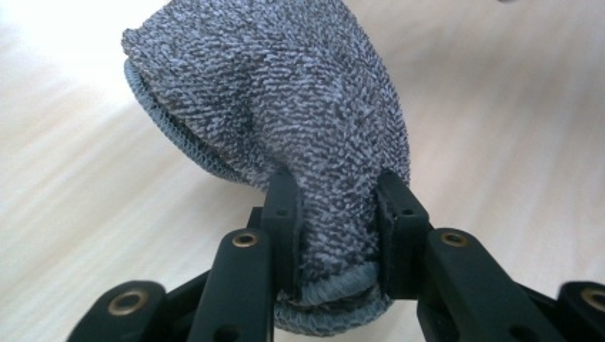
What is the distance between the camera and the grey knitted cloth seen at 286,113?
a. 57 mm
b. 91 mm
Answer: b
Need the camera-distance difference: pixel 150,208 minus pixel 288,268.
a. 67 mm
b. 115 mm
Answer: b
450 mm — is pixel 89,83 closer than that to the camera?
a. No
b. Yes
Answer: b
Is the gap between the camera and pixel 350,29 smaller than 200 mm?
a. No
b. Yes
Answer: b
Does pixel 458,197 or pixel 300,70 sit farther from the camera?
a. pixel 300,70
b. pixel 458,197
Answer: b
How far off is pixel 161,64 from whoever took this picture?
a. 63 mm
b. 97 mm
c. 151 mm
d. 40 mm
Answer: b
